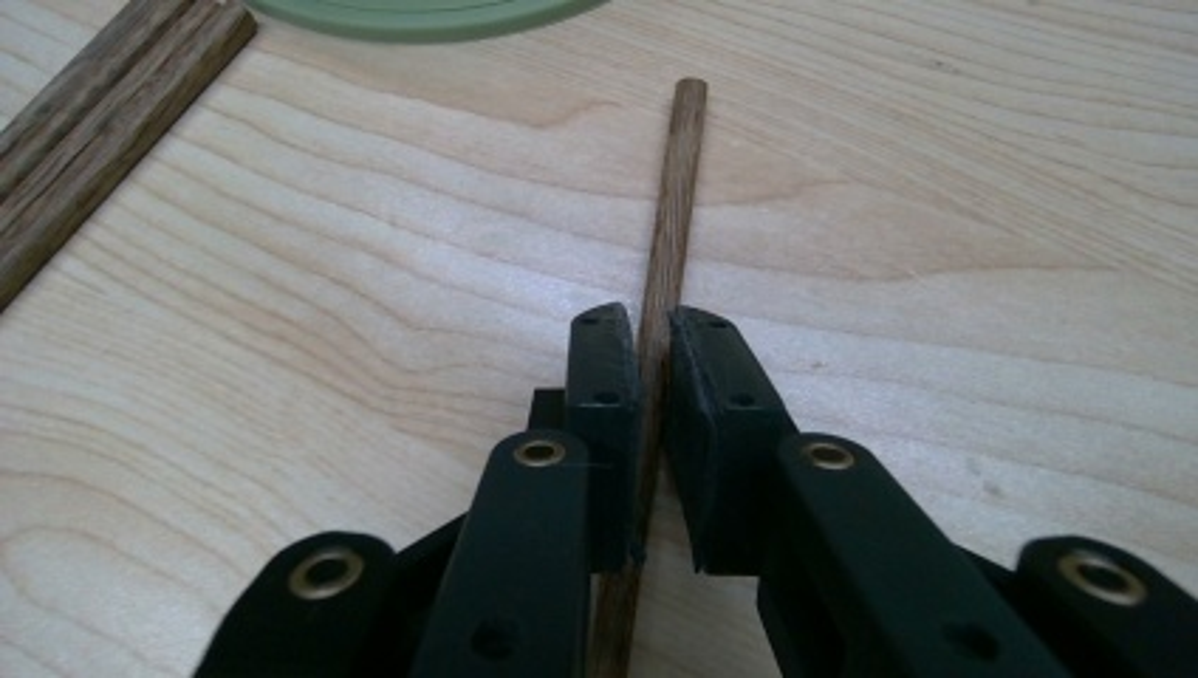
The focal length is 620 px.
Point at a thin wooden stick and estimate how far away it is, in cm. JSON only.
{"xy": [60, 193], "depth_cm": 12.4}
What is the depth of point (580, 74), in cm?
14.3
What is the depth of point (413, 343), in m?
0.117
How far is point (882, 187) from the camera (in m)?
0.131
